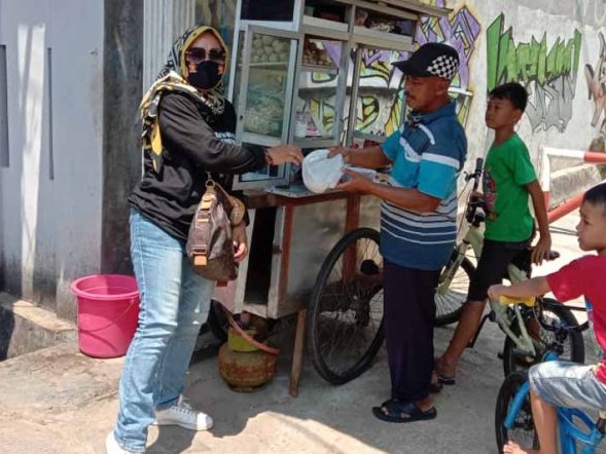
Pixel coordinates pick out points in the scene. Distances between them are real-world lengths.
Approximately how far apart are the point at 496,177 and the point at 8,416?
8.93 ft

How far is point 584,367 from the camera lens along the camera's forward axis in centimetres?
252

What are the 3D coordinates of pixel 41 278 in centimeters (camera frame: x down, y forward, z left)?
(36, 481, 180)

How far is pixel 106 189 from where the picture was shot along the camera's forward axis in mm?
4160

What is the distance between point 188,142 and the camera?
107 inches

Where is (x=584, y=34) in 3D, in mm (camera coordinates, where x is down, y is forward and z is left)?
(-2834, 10371, -4140)

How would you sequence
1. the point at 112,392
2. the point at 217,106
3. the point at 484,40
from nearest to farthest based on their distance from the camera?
the point at 217,106 → the point at 112,392 → the point at 484,40

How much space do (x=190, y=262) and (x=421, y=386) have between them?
139 centimetres

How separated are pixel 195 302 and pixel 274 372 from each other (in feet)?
3.10

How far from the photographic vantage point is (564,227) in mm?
8741

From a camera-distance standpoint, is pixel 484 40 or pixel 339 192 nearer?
pixel 339 192

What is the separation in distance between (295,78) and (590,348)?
2.81 m

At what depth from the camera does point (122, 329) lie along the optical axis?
3.99 meters

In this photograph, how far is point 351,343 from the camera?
4.15 meters

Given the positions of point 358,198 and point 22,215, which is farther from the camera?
point 22,215

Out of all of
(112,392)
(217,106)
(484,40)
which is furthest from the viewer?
(484,40)

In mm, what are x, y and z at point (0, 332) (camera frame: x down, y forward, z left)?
(738, 4885, 2117)

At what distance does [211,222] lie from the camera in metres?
2.80

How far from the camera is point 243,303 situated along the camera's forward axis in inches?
140

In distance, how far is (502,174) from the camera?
3.72 metres

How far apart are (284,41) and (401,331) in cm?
152

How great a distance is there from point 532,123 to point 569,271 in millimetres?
7015

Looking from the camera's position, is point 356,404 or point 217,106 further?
point 356,404
